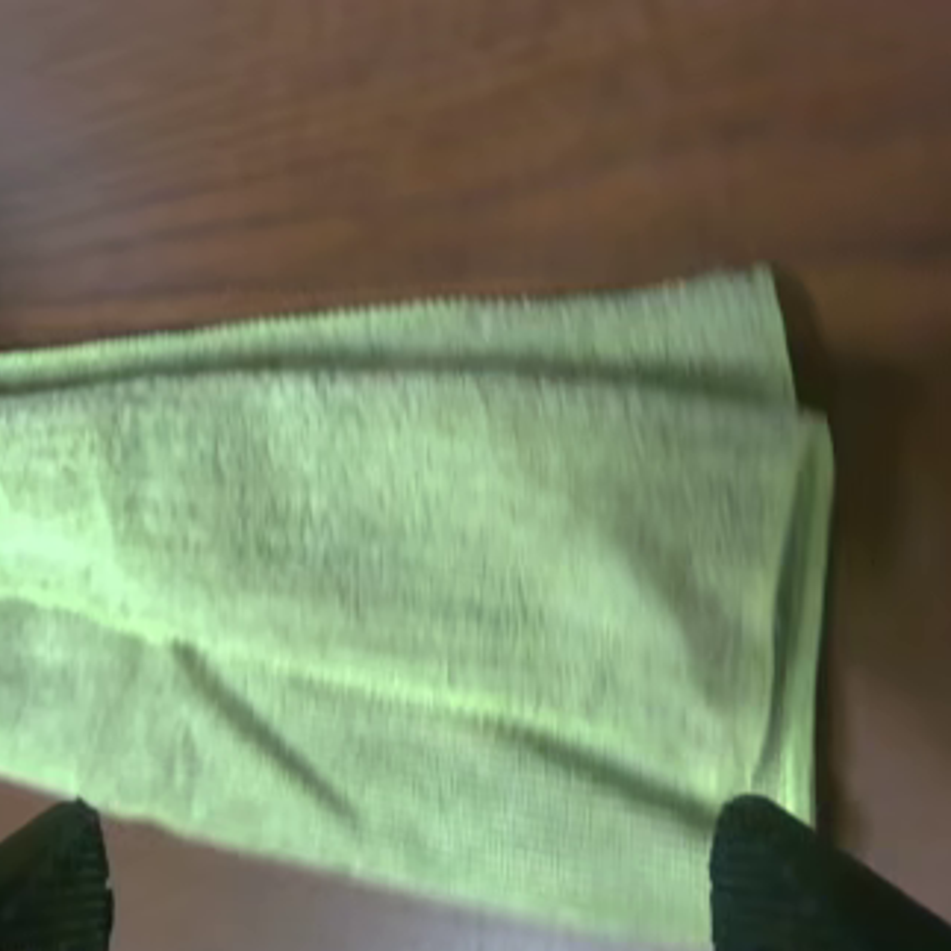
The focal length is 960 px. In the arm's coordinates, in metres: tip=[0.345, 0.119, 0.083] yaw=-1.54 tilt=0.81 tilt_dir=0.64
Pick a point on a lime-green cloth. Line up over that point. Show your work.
Lime-green cloth: at (334, 584)
Where the gripper would land: (637, 816)
Offset right in the image ≈ -0.064 m
Offset up in the image ≈ 0.045 m
Image right, in the arm's axes = (cos(yaw), sin(yaw)) = (cos(-1.54), sin(-1.54)) = (0.031, -1.000)
Image up, in the arm's axes = (-sin(yaw), cos(yaw)) = (1.000, 0.031)
Move = offset right · image right + offset up · image up = -0.064 · (0.031, -1.000) + 0.045 · (1.000, 0.031) = (0.043, 0.065) m
Target = tip + move = (0.345, 0.119) + (0.043, 0.065) = (0.388, 0.184) m
Length of the move = √(0.043² + 0.065²) = 0.078 m
Already lined up (within 0.02 m)? 0.078 ≥ 0.02, so no
